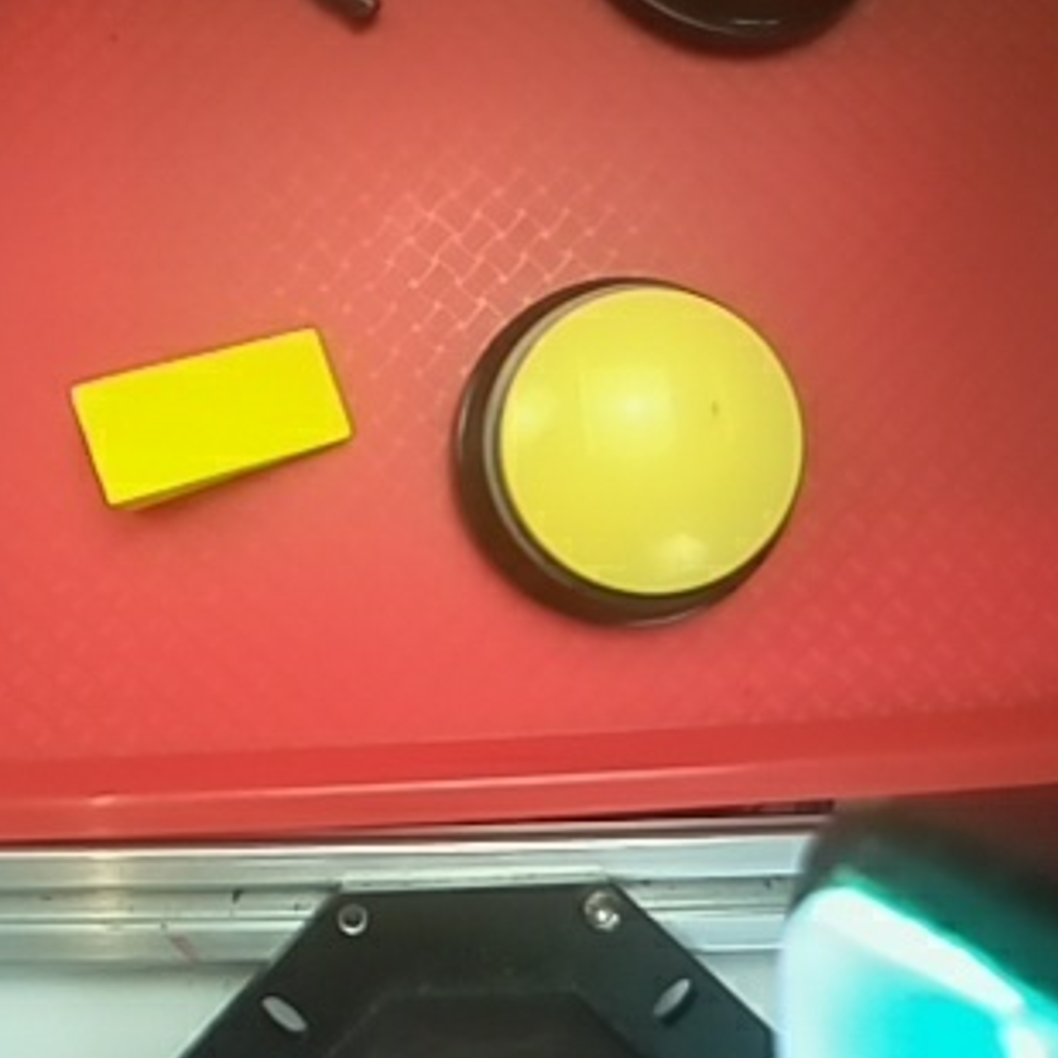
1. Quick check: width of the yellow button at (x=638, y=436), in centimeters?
7.3
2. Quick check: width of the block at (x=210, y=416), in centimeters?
3.0
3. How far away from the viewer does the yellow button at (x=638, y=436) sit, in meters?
0.257
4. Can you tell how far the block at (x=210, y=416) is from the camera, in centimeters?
27.4
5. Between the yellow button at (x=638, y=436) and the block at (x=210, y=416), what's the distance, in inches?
4.0
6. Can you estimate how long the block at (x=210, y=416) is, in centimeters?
6.2
